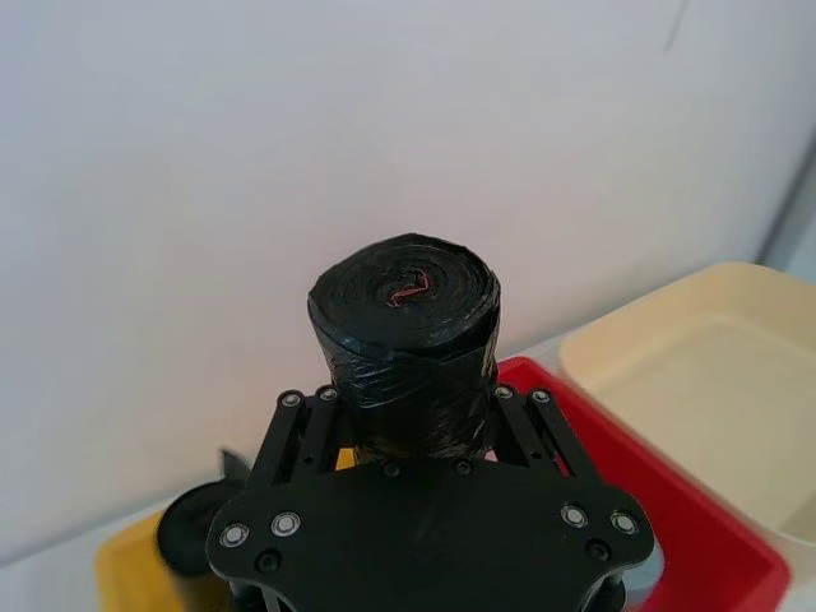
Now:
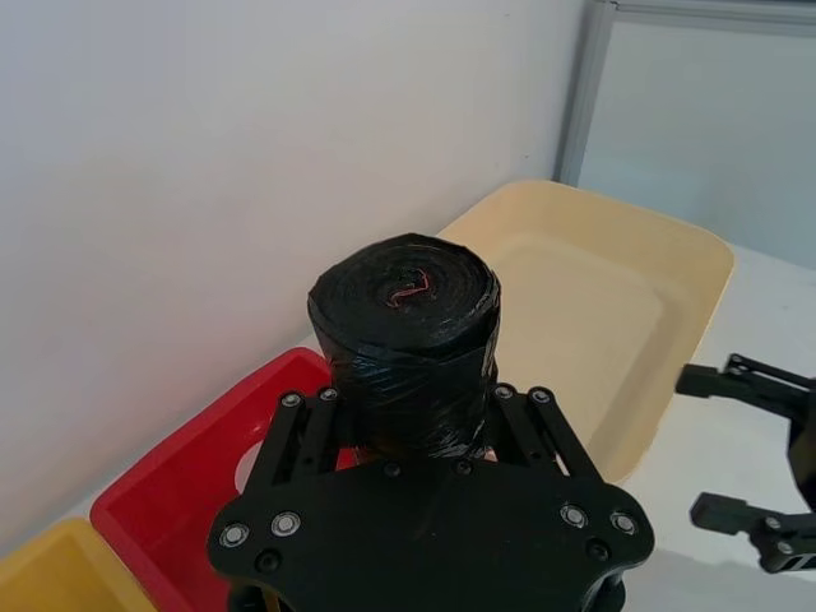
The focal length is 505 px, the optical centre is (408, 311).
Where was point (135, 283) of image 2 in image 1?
hidden
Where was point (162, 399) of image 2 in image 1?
hidden
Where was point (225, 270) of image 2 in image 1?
hidden
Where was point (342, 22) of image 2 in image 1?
[618, 98]
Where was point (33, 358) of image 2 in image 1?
hidden
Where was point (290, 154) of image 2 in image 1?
[547, 197]
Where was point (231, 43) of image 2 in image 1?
[538, 104]
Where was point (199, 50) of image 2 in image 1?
[516, 105]
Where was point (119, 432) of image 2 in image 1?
hidden
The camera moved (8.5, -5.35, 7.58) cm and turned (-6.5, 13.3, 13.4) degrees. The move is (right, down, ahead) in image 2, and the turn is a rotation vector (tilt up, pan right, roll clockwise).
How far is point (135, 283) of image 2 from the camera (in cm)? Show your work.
Same point in image 1: hidden, so can't triangulate
Estimated depth: about 36.0 cm
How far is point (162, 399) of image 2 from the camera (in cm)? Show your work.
Same point in image 1: hidden, so can't triangulate
Estimated depth: about 41.9 cm
